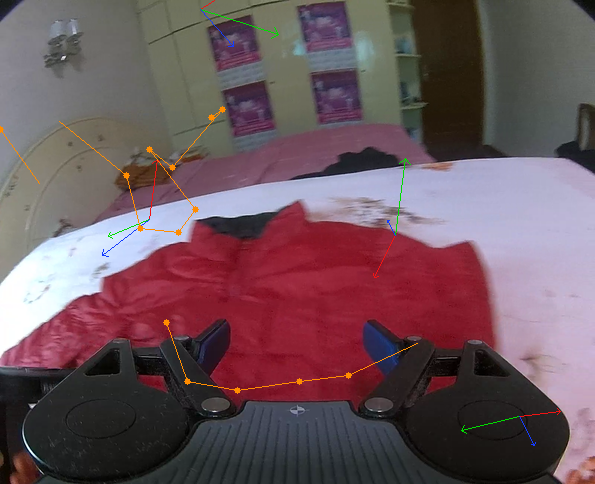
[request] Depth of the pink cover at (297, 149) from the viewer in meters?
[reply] 1.52 m
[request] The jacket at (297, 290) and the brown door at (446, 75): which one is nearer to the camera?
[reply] the jacket
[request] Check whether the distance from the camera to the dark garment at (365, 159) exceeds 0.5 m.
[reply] yep
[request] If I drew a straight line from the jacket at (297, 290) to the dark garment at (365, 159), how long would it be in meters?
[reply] 0.86 m
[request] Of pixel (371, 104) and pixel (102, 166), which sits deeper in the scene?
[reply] pixel (371, 104)
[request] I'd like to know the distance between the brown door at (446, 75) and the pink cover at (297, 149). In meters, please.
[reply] 2.02 m
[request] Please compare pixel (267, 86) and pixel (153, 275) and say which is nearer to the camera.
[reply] pixel (153, 275)
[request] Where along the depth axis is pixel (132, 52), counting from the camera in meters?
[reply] 1.46 m
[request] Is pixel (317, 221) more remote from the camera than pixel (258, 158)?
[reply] nope
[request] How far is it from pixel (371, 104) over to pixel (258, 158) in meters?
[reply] 1.18 m
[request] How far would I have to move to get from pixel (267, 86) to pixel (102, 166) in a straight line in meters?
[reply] 1.40 m
